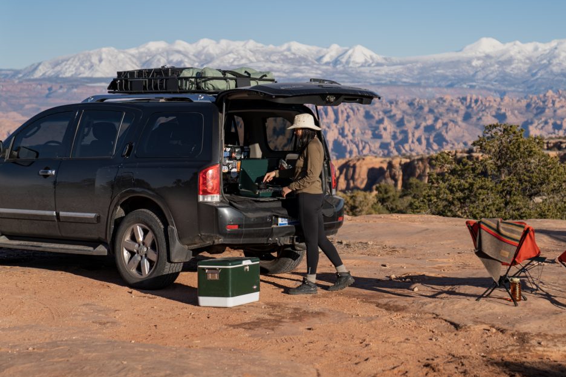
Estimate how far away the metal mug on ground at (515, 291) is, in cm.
853.1
